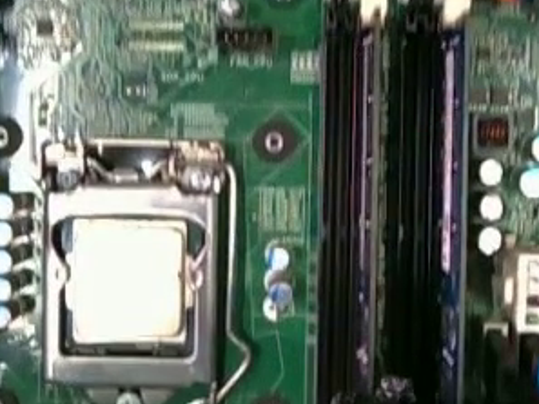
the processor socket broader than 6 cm No
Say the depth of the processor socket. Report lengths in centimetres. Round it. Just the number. 19
